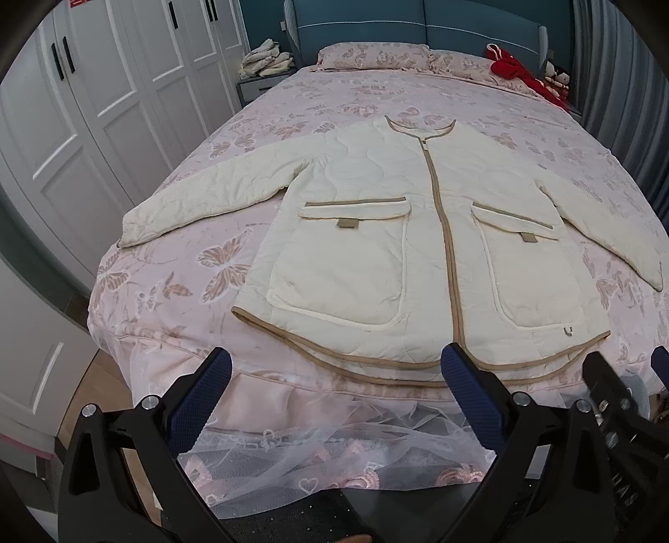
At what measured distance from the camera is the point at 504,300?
0.820 ft

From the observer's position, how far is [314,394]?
0.243m

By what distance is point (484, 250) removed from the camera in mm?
297

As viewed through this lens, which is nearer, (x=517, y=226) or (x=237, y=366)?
(x=237, y=366)

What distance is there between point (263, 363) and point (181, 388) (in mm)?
201

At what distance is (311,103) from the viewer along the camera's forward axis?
2.525 ft

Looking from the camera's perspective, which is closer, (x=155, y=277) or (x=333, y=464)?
(x=333, y=464)

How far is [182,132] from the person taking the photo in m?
1.148

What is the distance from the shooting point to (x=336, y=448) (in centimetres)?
21.9

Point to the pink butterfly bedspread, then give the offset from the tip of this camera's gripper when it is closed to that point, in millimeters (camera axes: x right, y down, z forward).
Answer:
[175,267], offset (-254, -41, 228)

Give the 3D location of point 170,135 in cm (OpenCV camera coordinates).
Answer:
(-90.4, -74.9, 106.3)

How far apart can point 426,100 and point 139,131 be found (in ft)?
4.211

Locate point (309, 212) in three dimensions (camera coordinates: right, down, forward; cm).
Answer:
(-3.6, -8.8, 37.4)

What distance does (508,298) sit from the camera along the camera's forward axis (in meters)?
0.251

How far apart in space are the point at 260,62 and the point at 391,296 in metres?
1.987

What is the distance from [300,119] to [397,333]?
0.693 metres

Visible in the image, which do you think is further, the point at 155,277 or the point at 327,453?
the point at 155,277

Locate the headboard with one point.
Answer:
(418, 21)

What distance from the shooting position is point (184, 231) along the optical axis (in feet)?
1.343
